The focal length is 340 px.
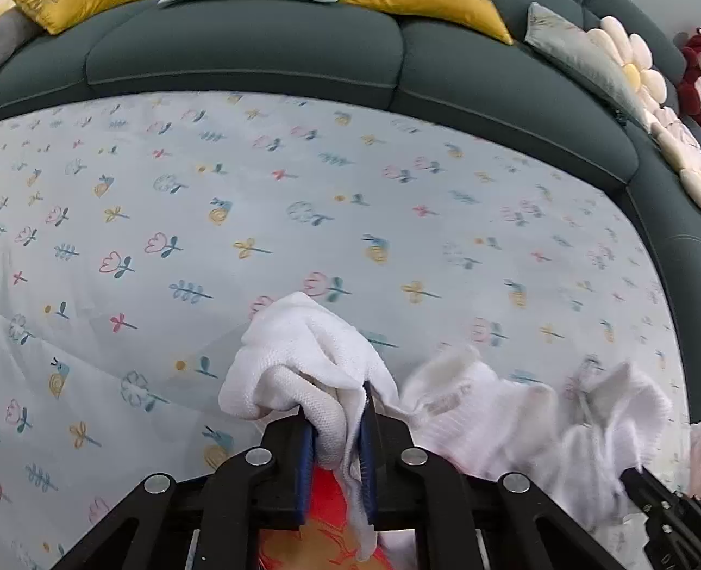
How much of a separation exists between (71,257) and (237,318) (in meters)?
0.121

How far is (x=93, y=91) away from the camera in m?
0.493

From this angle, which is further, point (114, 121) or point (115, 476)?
point (114, 121)

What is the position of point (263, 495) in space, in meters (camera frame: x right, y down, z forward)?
(-0.019, 0.047, 0.063)

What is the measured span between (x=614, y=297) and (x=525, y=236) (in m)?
0.107

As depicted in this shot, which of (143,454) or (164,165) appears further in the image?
(164,165)

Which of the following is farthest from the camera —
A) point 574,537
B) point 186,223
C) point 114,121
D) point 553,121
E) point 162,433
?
point 553,121

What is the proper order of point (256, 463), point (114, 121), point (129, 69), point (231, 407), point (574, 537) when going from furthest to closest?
point (129, 69) > point (114, 121) > point (231, 407) > point (256, 463) > point (574, 537)

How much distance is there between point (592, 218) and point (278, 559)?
0.374 m

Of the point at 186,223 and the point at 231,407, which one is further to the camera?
the point at 186,223

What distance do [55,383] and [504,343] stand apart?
0.253 meters

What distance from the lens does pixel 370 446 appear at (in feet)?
0.265

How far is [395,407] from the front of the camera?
0.127 metres

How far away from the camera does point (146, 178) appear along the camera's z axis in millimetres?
192

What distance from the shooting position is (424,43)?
1.828 feet

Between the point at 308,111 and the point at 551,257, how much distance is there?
0.229m

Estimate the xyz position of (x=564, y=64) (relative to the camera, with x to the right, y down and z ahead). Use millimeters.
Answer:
(569, -591, 604)

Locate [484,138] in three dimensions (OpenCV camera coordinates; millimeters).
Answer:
(294, -323, 643)

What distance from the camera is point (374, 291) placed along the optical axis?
181 millimetres

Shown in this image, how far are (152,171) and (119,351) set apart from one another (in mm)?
129

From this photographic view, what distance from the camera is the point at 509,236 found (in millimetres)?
226

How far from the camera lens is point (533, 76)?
57.7 cm

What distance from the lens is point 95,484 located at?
0.333 ft
